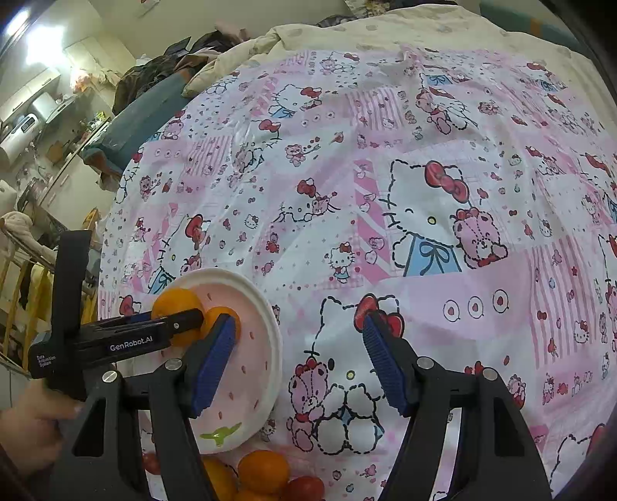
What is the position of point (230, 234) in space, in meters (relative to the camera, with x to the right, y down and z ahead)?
(-0.083, -0.027, 0.281)

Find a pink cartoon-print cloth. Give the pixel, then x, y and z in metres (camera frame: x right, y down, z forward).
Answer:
(424, 193), at (0.124, -0.063, 0.206)

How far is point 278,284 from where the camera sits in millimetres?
230

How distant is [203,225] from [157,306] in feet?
0.454

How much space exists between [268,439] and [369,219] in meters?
0.224

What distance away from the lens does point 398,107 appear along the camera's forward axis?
27.1 centimetres

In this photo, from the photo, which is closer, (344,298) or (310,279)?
(344,298)

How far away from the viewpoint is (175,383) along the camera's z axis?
6.5 cm

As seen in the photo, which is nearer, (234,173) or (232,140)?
(234,173)

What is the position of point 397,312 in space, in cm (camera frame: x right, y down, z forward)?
(7.5, 4.2, 16.7)

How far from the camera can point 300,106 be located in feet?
1.231

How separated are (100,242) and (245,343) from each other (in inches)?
78.36

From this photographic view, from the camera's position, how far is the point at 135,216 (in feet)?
1.243

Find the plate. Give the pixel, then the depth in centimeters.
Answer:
[270, 347], 19.3 centimeters

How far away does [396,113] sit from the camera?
0.271m

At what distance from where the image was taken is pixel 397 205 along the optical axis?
0.703 feet

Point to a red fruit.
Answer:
(305, 488)

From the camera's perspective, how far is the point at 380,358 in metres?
0.089

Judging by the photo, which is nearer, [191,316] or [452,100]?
[191,316]

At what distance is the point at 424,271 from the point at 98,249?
2185 mm
